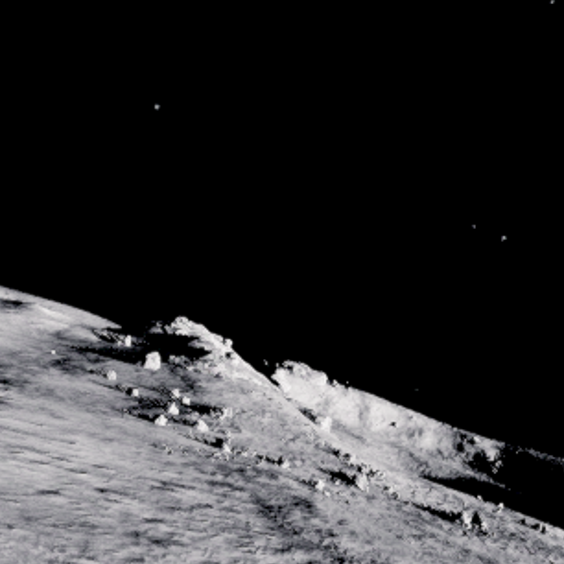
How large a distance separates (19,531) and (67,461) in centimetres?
1067

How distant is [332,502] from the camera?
39.6 metres

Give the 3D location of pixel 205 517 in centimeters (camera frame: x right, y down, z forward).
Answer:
(-262, 837, 2013)

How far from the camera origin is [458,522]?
2144 inches

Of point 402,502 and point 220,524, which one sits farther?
point 402,502

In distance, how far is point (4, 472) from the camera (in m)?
16.0

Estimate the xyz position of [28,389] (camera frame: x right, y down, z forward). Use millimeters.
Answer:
(-19954, 8973, 47556)

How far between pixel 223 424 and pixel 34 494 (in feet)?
180

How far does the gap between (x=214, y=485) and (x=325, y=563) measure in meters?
10.7

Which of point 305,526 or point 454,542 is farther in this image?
point 454,542

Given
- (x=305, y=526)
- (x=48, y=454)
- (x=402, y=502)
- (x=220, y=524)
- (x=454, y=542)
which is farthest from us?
(x=402, y=502)

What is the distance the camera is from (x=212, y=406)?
78.2 m

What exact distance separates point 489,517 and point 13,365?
196ft

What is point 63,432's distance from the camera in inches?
1201

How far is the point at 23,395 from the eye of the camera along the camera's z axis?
42.9 m

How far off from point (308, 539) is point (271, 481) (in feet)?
54.8

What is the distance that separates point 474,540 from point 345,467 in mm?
22889

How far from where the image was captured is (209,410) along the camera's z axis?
75.1m

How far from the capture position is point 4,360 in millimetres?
68036

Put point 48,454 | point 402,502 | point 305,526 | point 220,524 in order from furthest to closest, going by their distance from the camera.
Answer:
point 402,502, point 305,526, point 48,454, point 220,524

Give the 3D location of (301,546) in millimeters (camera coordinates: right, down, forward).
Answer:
(763, 9893, 20880)

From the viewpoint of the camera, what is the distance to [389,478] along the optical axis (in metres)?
72.1
